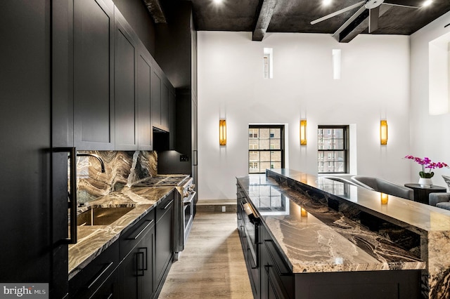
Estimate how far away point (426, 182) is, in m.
4.512
